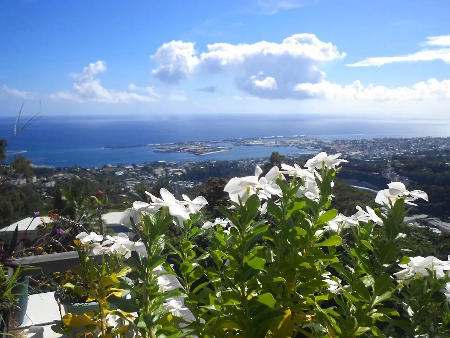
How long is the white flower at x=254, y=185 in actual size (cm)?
5
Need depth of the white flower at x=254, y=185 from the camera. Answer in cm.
34
